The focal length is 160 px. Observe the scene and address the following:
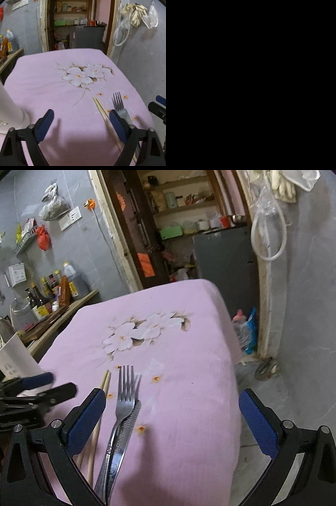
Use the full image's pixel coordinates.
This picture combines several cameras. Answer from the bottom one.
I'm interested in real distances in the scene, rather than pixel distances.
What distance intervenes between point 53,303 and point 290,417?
1550mm

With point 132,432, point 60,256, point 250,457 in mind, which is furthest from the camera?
point 60,256

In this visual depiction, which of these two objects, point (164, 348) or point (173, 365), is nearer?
point (173, 365)

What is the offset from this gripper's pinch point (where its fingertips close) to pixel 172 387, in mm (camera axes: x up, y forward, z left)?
(-13, 44, -2)

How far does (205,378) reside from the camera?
17.1cm

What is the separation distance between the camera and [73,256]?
2.437ft

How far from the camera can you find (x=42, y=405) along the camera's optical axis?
0.104 meters

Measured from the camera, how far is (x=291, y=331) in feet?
2.194

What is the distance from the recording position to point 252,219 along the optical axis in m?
0.525

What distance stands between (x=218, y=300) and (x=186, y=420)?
1.036 ft

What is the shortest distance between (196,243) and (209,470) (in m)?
1.142

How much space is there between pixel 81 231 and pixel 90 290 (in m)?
0.379

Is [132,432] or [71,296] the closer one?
[132,432]

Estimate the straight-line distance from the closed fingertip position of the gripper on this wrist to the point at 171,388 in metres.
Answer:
0.045

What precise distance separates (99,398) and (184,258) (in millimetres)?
1985

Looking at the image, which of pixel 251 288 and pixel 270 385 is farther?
pixel 251 288

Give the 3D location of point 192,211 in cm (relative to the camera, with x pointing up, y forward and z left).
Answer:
(157.9, 149.1, -28.8)

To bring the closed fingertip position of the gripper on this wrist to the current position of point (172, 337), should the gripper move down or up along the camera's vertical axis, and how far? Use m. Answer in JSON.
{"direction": "up", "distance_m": 0.042}

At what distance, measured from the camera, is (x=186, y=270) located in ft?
5.425

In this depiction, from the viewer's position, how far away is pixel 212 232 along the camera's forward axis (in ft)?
2.868

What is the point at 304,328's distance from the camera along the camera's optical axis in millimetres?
521

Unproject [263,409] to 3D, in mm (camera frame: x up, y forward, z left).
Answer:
(-43, 77, -58)

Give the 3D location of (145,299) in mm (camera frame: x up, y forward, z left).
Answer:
(107, 428, 62)

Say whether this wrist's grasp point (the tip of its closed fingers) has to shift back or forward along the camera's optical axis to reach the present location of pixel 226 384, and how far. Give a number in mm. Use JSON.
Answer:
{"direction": "forward", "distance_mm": 37}

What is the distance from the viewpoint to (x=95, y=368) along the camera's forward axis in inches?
9.73

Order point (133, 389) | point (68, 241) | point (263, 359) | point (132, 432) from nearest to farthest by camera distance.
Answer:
point (132, 432)
point (133, 389)
point (68, 241)
point (263, 359)

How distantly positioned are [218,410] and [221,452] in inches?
1.73
